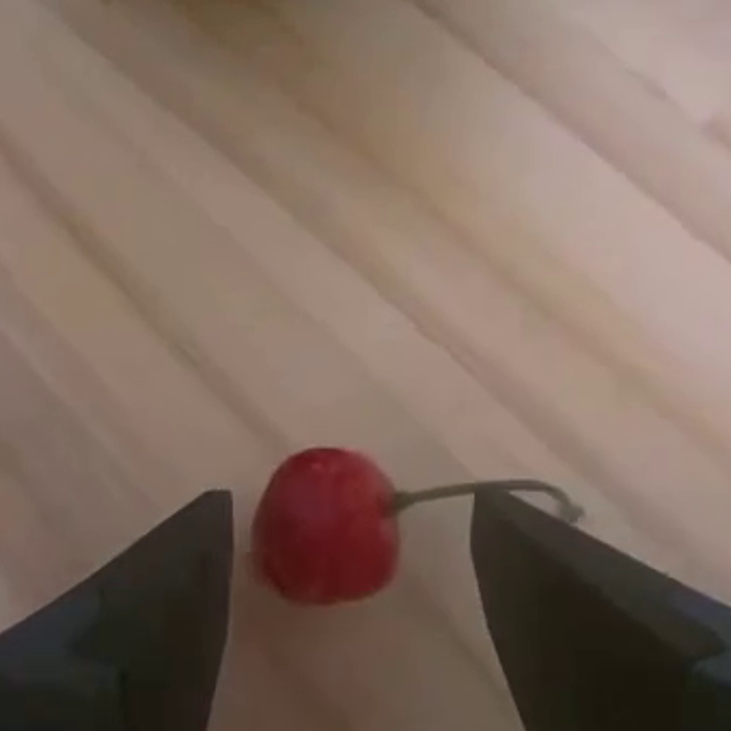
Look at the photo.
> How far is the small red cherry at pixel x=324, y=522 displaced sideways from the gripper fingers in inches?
0.2 inches left
